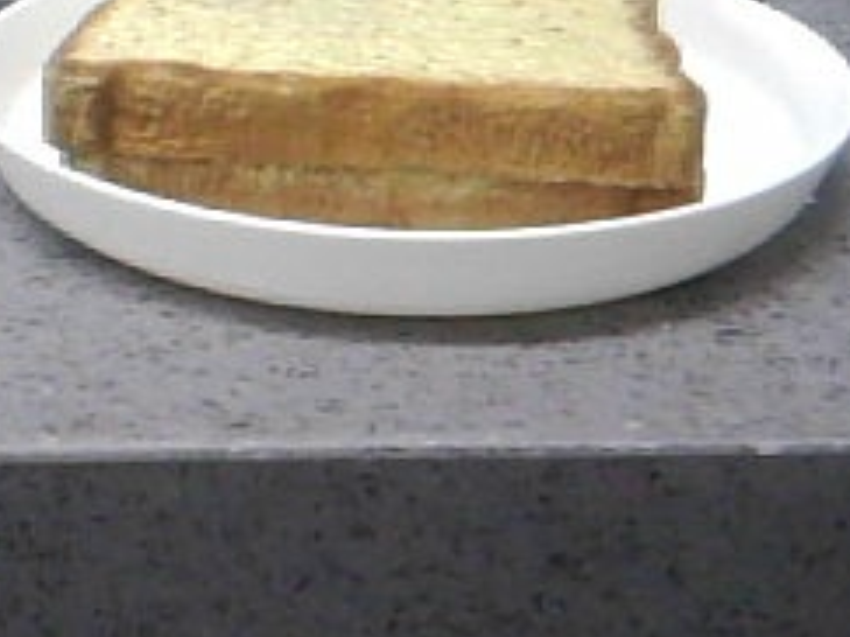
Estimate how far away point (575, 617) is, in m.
0.274
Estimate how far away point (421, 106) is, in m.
0.296
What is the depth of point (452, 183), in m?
0.307
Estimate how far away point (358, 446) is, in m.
0.264
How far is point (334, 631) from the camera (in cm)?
27.5
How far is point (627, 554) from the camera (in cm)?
27.0
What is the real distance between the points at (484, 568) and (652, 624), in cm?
3.0
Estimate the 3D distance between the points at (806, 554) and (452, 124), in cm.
9.0
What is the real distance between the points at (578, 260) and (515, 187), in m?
0.027
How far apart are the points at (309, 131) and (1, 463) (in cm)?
8.2
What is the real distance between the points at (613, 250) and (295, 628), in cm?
8.0
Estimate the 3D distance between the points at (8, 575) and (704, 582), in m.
0.110
